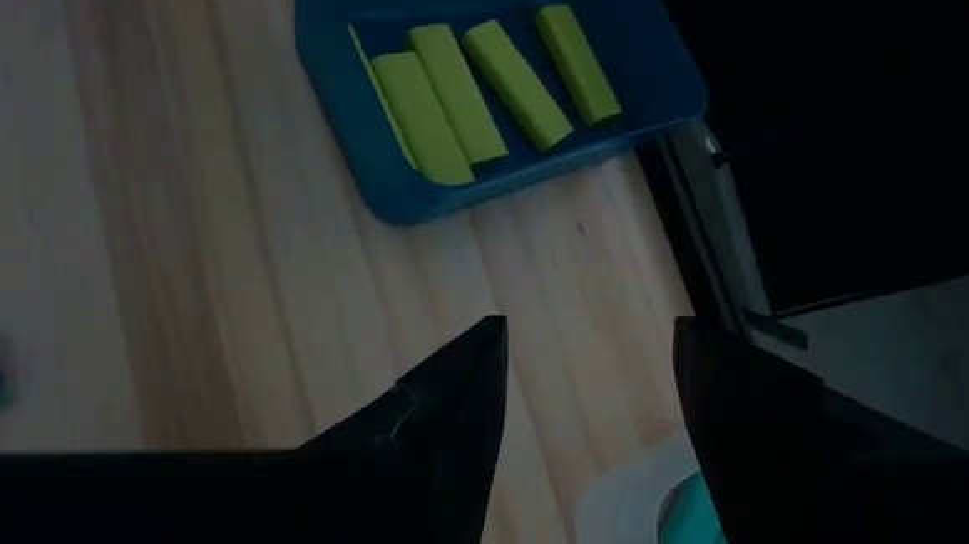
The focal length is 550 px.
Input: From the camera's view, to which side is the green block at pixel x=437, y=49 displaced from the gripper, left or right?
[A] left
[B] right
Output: A
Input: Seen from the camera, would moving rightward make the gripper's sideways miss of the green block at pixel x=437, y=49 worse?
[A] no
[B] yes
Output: B
